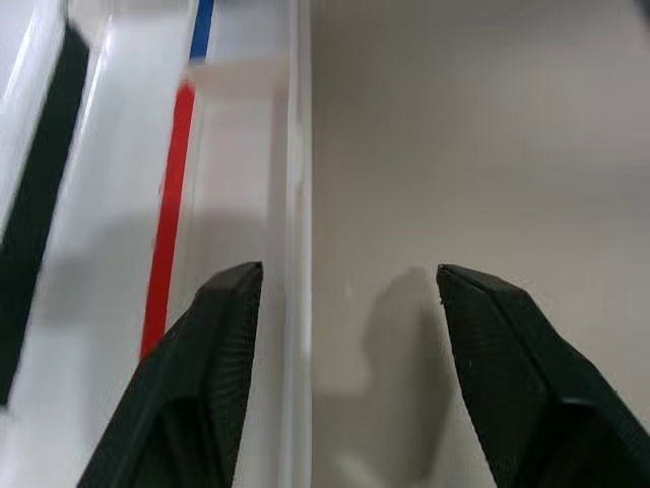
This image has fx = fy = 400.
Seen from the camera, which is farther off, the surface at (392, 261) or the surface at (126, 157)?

the surface at (126, 157)

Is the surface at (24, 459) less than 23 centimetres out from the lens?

yes

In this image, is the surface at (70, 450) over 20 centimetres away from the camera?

no

